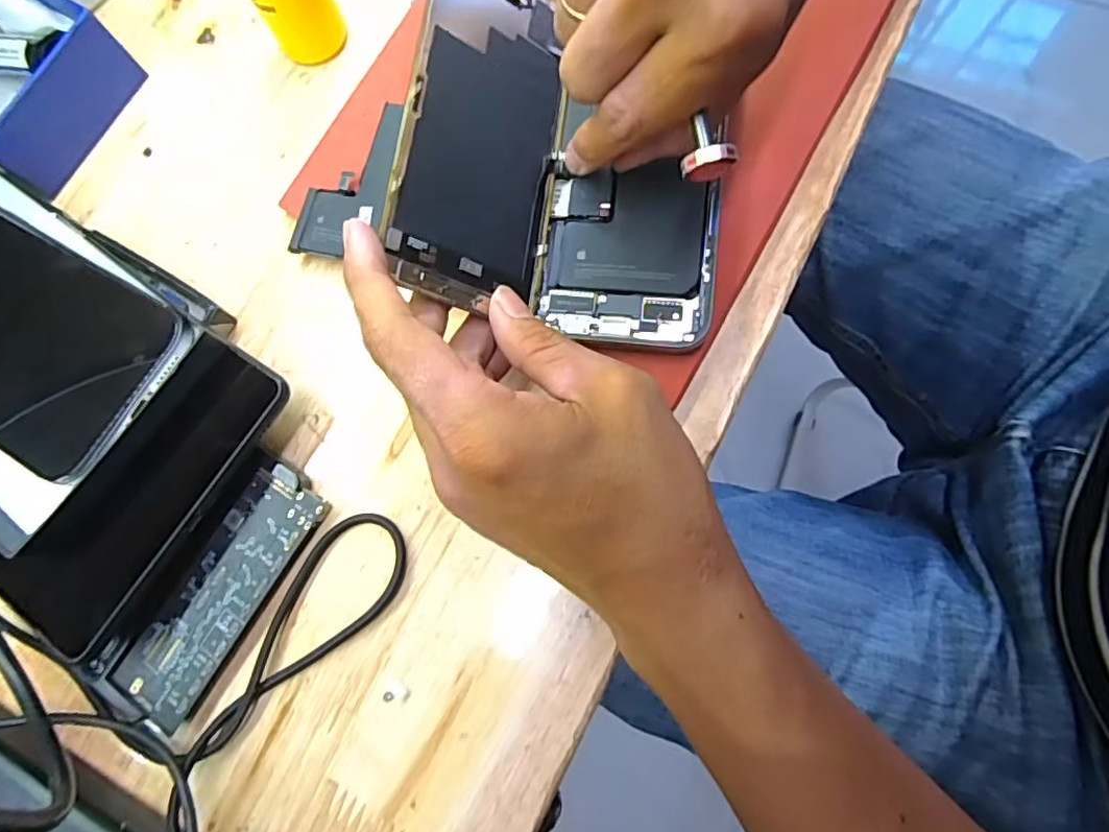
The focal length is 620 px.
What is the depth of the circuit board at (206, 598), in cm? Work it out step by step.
Endpoints: (305, 481), (140, 711)
Physical span ≈ 10.8 cm
Apparent span = √((305 - 140)² + (711 - 481)²) = 283 px
Depth = focal length × physical span / apparent span = 620 × 10.8 / 283 = 23.7 cm
